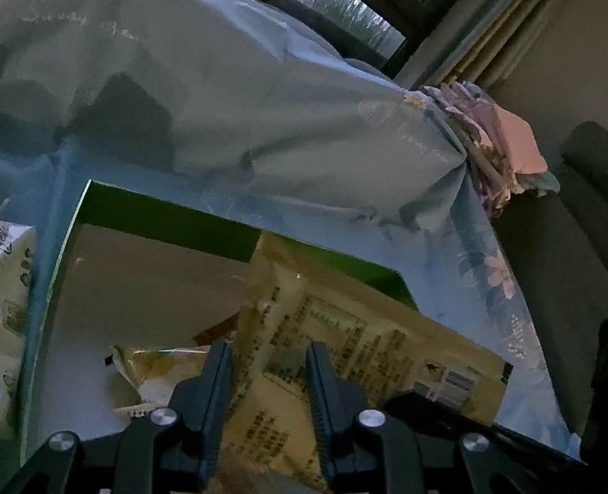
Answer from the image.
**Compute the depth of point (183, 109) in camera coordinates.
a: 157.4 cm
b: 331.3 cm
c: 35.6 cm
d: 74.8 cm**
c: 35.6 cm

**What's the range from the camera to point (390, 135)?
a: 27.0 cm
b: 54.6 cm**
b: 54.6 cm

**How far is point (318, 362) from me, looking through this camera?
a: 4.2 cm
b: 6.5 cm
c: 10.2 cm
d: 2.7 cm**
c: 10.2 cm

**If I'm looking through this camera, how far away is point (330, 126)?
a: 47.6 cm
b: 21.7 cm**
a: 47.6 cm

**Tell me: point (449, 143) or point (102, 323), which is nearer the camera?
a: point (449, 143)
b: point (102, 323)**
b: point (102, 323)

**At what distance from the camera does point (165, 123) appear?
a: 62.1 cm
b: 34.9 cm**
b: 34.9 cm

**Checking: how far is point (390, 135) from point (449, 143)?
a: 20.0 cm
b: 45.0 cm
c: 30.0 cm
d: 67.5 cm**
a: 20.0 cm

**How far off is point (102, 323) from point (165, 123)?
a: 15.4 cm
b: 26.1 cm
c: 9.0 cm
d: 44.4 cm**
b: 26.1 cm

